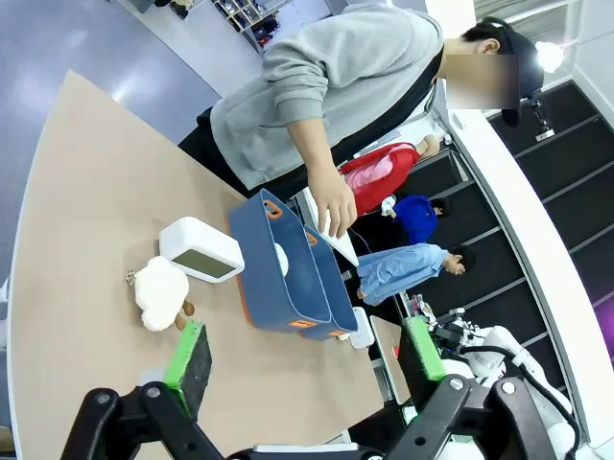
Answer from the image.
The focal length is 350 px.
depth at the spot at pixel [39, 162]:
32 centimetres
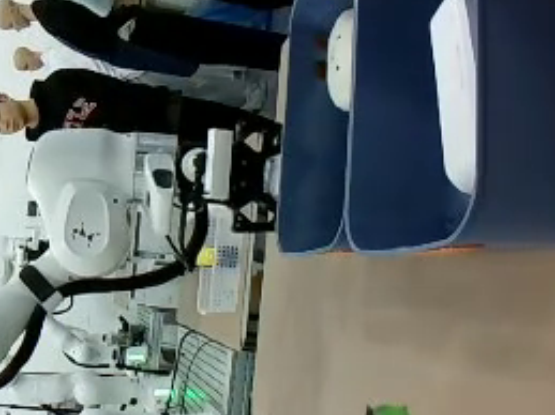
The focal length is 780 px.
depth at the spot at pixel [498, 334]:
54 centimetres
